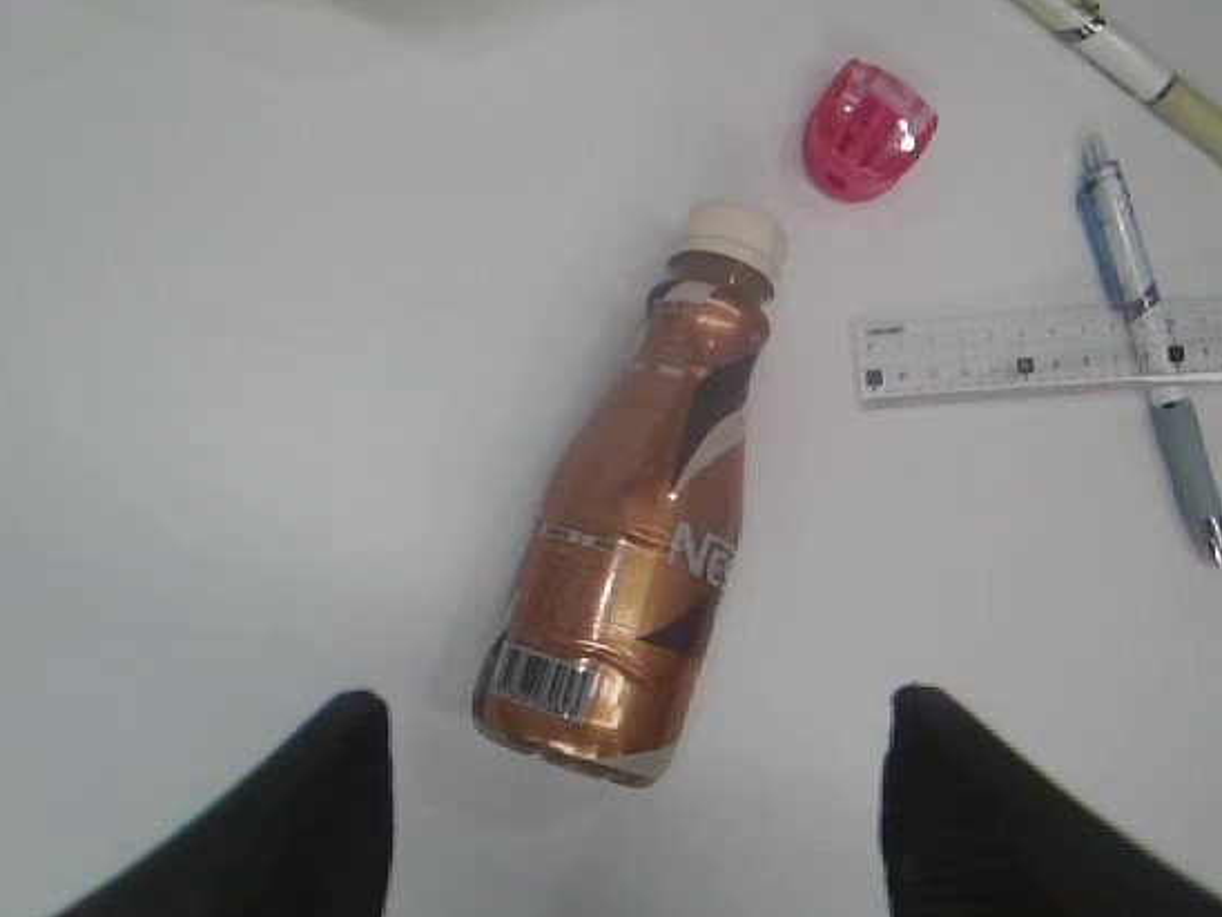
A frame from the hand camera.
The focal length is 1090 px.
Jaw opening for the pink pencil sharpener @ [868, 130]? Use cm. 3.6 cm wide.
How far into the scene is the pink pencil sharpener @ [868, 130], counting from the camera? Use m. Depth: 0.350 m.
